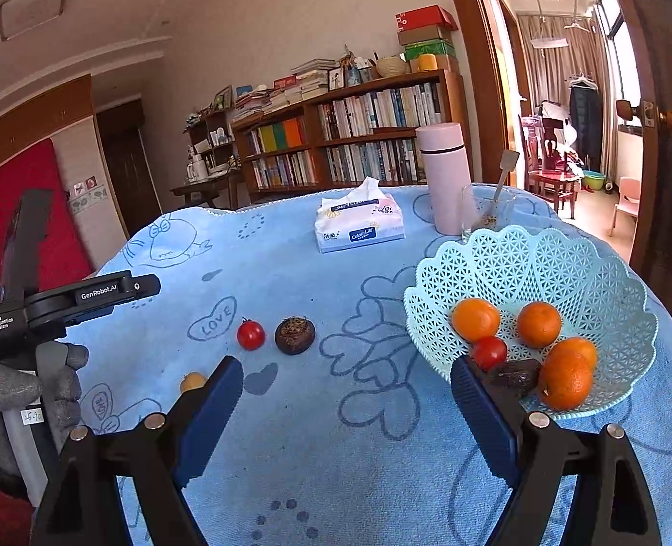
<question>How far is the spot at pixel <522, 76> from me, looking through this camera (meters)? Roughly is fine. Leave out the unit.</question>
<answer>2.86</answer>
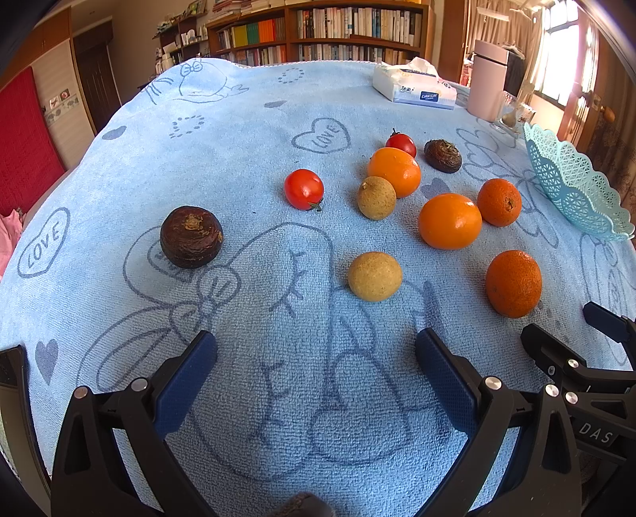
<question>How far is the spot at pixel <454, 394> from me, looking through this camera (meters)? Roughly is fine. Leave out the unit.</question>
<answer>0.07</answer>
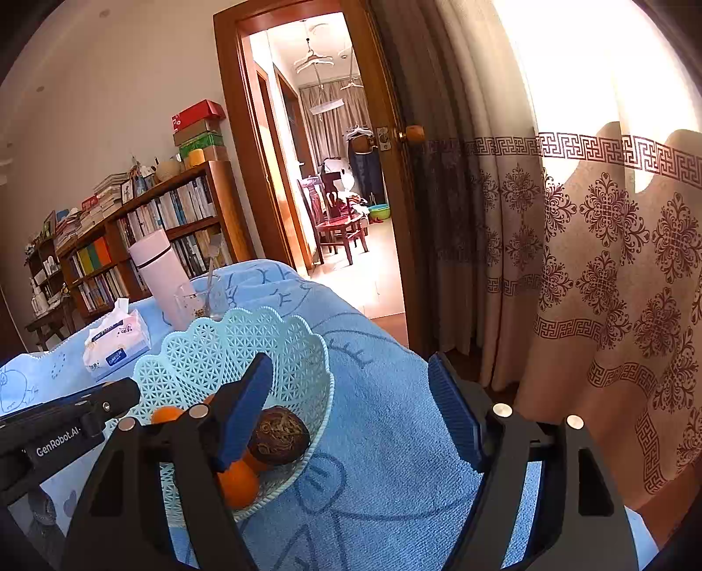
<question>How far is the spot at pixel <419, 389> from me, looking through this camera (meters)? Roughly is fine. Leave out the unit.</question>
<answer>0.17</answer>
